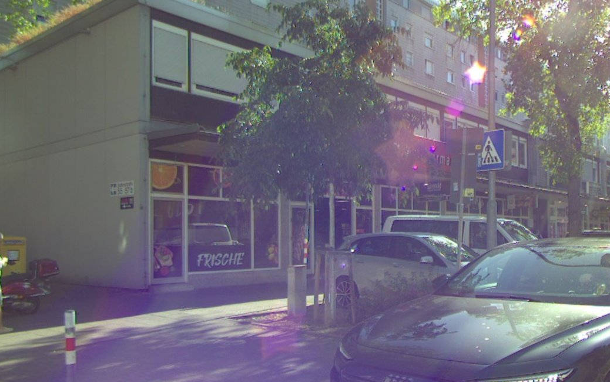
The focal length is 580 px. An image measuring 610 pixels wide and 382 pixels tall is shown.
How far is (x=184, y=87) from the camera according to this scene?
15507 millimetres

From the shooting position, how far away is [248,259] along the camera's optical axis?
54.8 ft

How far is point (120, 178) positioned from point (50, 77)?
4.94 metres

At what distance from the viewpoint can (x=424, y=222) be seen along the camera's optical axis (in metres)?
13.7

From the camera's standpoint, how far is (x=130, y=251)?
1444cm

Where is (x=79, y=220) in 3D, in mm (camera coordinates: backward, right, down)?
(-16305, -5973, 789)

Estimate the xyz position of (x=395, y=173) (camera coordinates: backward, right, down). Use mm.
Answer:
(-9421, 1501, -278)

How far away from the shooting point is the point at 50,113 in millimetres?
17872

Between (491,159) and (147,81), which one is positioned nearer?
(491,159)

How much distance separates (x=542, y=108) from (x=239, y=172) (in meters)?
12.4

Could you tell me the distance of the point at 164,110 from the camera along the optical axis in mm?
15246

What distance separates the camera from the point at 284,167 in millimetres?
9679

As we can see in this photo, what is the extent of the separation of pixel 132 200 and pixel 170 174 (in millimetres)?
1162

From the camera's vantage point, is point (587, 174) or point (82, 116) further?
point (587, 174)

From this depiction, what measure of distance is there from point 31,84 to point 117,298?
897 cm

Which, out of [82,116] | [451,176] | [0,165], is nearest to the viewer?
[451,176]

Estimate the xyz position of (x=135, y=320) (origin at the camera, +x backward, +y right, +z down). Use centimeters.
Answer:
(-988, -278, 208)

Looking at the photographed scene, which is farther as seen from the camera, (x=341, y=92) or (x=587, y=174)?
(x=587, y=174)

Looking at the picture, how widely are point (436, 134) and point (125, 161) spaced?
548 inches

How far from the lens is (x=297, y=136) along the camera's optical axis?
9.22m

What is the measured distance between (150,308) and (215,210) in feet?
29.3

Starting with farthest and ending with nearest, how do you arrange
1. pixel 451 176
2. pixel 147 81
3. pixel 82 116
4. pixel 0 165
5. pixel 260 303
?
1. pixel 0 165
2. pixel 82 116
3. pixel 147 81
4. pixel 260 303
5. pixel 451 176

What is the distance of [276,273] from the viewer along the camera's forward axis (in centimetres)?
1747
